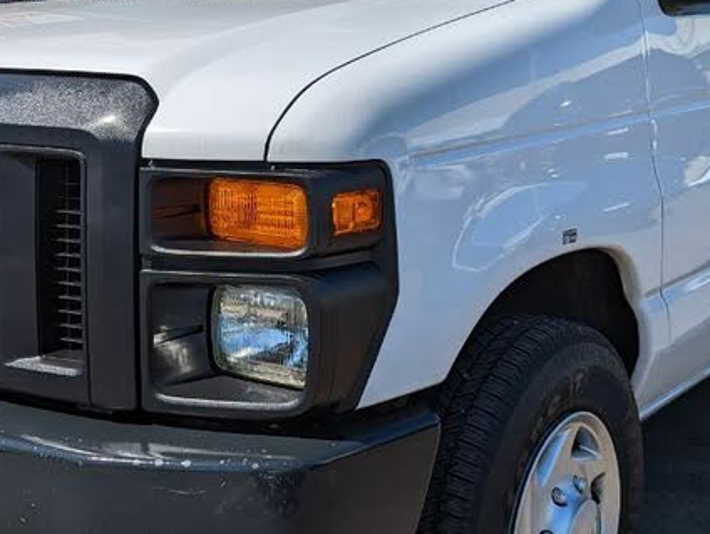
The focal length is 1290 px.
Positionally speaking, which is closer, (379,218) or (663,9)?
(379,218)

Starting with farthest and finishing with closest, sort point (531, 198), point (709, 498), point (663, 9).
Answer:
point (709, 498) > point (663, 9) > point (531, 198)

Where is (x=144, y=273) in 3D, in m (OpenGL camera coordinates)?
(-0.33, -0.01, -2.04)

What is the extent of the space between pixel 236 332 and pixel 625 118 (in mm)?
1113

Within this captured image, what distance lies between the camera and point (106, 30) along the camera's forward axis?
2.44m

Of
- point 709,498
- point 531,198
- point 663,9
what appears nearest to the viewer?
point 531,198

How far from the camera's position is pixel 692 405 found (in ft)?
16.2

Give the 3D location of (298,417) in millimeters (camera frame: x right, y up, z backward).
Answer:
(-90, -239, -2063)

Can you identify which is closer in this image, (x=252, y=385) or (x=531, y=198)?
(x=252, y=385)

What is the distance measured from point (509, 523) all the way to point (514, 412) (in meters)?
0.22

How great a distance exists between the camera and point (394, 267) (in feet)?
6.89

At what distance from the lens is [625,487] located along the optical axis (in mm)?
2885

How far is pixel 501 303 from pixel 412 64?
23.7 inches

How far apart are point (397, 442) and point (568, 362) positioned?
55cm

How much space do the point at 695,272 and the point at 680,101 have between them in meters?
0.45

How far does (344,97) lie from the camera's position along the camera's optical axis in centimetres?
206

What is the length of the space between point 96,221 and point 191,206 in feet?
0.50

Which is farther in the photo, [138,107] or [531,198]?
[531,198]

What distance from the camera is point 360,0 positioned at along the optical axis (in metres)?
2.57

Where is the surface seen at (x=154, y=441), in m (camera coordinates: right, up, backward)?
(-0.32, -0.27, -2.05)

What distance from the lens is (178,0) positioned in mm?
2757

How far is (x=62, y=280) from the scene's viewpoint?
2.15 m

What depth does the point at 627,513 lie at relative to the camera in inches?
114
